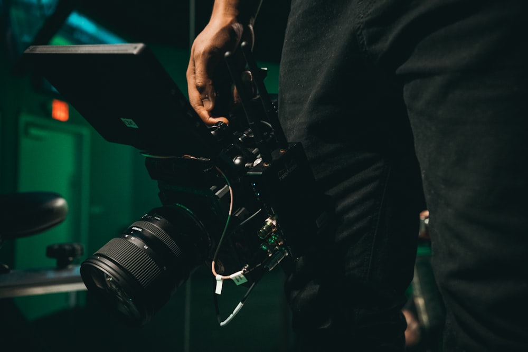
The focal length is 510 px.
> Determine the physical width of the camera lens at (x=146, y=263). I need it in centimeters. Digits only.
7.6
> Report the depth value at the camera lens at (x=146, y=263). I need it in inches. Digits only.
19.0
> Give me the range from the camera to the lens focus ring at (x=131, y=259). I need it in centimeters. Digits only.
48.2
